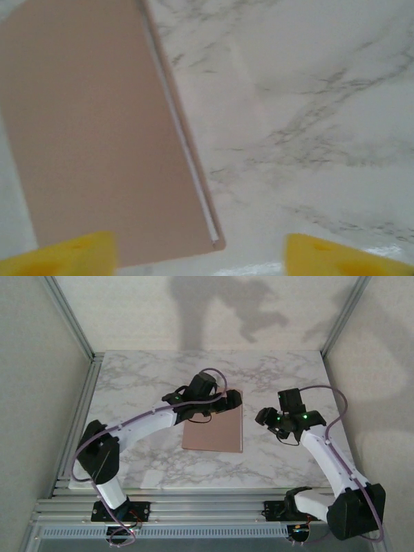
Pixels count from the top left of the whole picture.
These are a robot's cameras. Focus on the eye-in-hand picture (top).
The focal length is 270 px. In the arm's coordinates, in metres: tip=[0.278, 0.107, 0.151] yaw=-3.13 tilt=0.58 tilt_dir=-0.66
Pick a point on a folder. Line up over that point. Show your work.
Folder: at (94, 131)
Where the gripper would land: (280, 174)
Error right in the picture: about -0.198 m
Error up in the picture: about 0.030 m
Picture right, in the arm's axes = (cos(yaw), sin(yaw)) = (cos(-3.13), sin(-3.13)) = (-1.000, -0.012)
Picture up, in the arm's axes = (-sin(yaw), cos(yaw)) = (0.012, -1.000)
Move = error right * picture right + error up * picture up = -0.198 * (-1.000, -0.012) + 0.030 * (0.012, -1.000) = (0.198, -0.028) m
Target = tip + move = (0.278, 0.107) + (0.198, -0.028) = (0.476, 0.079) m
Length of the move = sqrt(0.198^2 + (-0.028)^2) = 0.200 m
Lined up before moving (within 0.02 m)? 0.200 >= 0.02, so no
